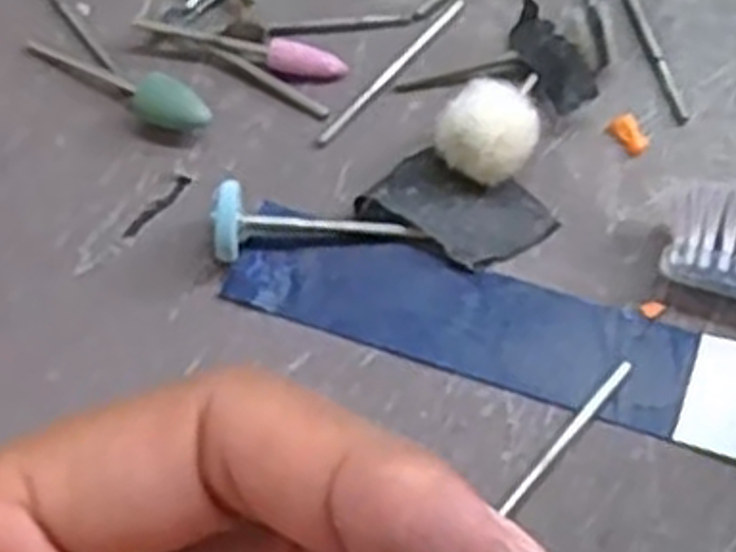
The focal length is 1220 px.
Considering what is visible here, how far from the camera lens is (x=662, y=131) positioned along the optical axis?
23.6cm

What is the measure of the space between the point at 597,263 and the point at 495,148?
0.094 feet

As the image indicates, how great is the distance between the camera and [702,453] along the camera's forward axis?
205mm

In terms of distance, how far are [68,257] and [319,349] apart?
0.052 m

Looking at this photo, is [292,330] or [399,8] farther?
[399,8]

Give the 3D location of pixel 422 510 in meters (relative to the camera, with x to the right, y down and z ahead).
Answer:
(0.005, 0.023, 0.120)

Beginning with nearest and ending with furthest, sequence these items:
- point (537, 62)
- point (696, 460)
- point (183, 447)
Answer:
1. point (183, 447)
2. point (696, 460)
3. point (537, 62)

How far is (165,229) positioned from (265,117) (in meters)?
0.031

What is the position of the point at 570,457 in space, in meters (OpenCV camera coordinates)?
(0.034, 0.030, 0.206)

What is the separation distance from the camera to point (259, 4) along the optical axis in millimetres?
254

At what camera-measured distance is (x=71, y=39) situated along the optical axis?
0.258 metres

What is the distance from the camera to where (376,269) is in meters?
0.226

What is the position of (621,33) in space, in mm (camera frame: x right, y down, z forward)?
(52, -50, 246)

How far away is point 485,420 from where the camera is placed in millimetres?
211

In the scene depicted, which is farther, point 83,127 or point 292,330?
point 83,127

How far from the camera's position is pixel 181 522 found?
5.55 inches

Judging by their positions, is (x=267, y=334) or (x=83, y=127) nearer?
(x=267, y=334)

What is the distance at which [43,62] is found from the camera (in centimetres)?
25.6

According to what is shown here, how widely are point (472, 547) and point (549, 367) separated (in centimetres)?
9.9

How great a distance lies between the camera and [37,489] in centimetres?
14.2

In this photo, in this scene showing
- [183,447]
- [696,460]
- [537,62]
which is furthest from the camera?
[537,62]

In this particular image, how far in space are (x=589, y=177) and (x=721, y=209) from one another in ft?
0.096

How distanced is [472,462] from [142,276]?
71 millimetres
